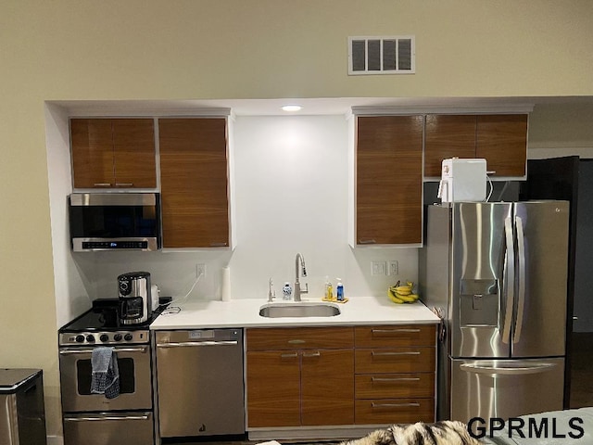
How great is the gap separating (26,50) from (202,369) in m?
2.45

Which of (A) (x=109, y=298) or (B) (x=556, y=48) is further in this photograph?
(A) (x=109, y=298)

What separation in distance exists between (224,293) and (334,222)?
3.58 ft

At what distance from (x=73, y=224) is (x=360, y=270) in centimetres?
229

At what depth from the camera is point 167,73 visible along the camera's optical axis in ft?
9.91

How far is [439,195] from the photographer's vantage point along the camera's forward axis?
332 cm

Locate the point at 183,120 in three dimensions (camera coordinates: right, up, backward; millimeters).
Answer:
(-835, 752, -3371)

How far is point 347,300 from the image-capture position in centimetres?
376

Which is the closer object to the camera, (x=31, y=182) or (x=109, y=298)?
(x=31, y=182)

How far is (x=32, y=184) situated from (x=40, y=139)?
1.01 feet

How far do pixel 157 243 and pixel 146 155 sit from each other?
66 cm

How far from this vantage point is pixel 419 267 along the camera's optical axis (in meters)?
3.84

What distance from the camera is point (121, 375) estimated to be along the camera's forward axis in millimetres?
3152

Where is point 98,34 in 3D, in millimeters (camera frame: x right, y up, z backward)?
(-1305, 1238, -2998)

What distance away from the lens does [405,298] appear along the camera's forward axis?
11.9 feet

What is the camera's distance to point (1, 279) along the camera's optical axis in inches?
122

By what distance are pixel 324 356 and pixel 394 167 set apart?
1.49 m

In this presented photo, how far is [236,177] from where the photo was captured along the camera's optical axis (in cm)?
381

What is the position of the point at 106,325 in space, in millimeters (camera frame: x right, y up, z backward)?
(-1343, -729, -3207)

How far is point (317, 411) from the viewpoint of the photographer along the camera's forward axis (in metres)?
3.28
